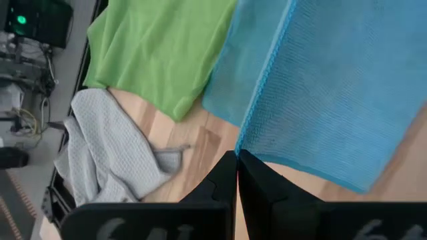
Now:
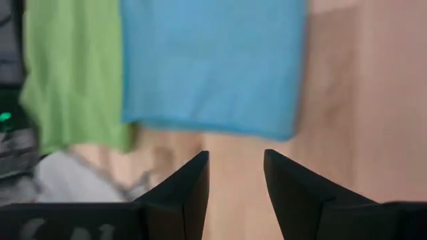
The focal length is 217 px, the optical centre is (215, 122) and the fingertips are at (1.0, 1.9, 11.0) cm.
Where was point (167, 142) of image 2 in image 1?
[218, 128]
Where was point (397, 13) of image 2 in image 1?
out of view
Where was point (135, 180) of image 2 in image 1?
[170, 146]
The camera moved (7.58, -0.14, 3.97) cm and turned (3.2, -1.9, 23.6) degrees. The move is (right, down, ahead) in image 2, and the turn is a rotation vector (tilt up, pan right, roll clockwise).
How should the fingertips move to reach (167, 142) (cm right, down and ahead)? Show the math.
In image 1: (218, 128)
Lens distortion: small
Corrected for the turn = (218, 128) rotated by (-3.2, 1.9, -23.6) degrees = (230, 137)
Disparity in x = 230 - 167 = 63 px
Pixels from centre = 230 - 215 = 15 px
Depth = (focal length * move right - pixels from centre * move ahead) / disparity = (217 * 7.58 - 15 * 3.97) / 63 = (1644.86 - 59.55) / 63 = 1585.31 / 63 = 25.2 cm
Right of the camera = (x - centre x) * depth / focal length = (167 - 215) * 25.2 / 217 = -5.6 cm
Down from the camera = (y - centre y) * depth / focal length = (142 - 122) * 25.2 / 217 = 2.3 cm
Offset = (right, down, depth) - fingertips = (-5.6, 2.3, 25.2) - (1.0, 1.9, 11.0) = (-6.6, 0.4, 14.2) cm
If I closed now, would that point be between the fingertips? no
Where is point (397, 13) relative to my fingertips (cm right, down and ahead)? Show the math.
In image 1: out of view, so can't triangulate
Depth ~ 12.9 cm
Right of the camera ~ 11.0 cm
Down from the camera ~ -6.6 cm
Offset = (right, down, depth) - fingertips = (11.0, -6.6, 12.9) - (1.0, 1.9, 11.0) = (10.0, -8.5, 1.9) cm
If I closed now, would that point be between the fingertips? no
